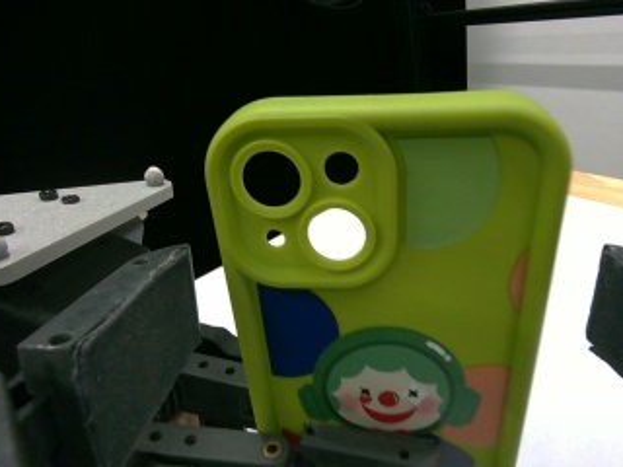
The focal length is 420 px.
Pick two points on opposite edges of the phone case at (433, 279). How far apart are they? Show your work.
Actual size ≈ 6.9 cm
Opposite edges: (226, 279), (549, 279)
Apparent size = 549 - 226 = 323 px
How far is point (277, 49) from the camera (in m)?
1.264
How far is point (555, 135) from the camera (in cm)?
6.7
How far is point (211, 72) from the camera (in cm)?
116.0
